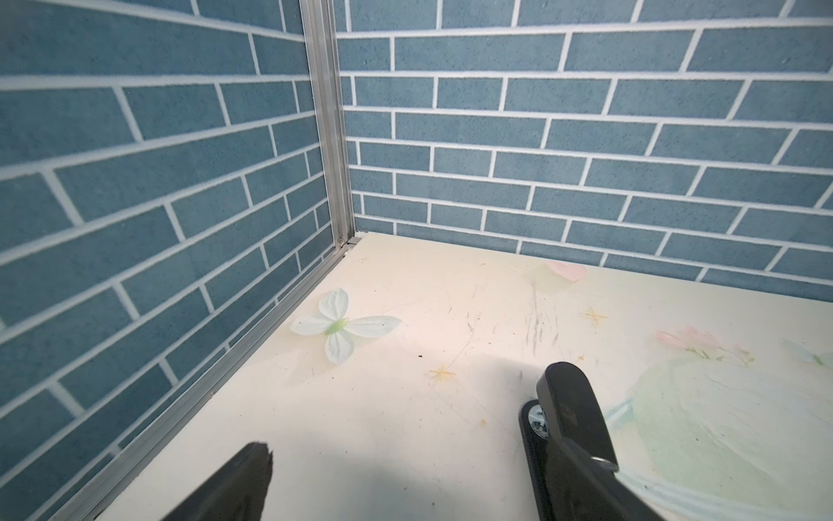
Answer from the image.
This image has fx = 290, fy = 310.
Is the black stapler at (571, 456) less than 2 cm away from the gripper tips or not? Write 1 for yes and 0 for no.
0

